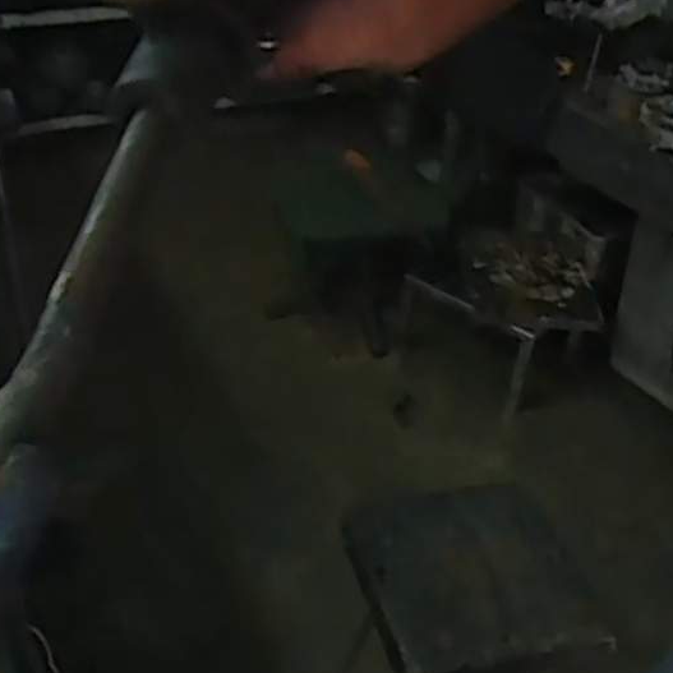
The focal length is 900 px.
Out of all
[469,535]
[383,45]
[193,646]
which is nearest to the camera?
[383,45]

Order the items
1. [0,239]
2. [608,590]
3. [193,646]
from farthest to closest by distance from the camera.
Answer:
[608,590], [193,646], [0,239]

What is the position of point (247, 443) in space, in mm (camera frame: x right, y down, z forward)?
(-193, 231, 1920)

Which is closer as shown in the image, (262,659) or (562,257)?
(262,659)

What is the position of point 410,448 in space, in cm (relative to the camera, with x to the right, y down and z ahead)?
(17.2, 26.1, 208.3)

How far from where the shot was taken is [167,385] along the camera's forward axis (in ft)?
6.29

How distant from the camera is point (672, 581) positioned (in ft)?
5.42

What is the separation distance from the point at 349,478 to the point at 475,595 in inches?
37.52

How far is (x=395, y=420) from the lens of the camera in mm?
2186

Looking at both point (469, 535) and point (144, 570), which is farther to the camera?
point (144, 570)

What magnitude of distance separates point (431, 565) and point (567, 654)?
0.18 metres

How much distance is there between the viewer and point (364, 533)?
112.3 centimetres

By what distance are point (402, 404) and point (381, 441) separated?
0.17 meters

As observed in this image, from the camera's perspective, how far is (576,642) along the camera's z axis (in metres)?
0.99

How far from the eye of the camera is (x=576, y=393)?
2166 mm

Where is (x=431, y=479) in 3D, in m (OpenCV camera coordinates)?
(0.215, 0.326, 2.039)

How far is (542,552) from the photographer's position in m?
1.07

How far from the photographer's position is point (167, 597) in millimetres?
1498

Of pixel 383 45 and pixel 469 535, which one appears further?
pixel 469 535

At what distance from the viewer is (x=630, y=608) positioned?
164.1 centimetres

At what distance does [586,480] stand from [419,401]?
0.43 m

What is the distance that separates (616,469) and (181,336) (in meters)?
1.06

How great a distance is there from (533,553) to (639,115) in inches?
49.21
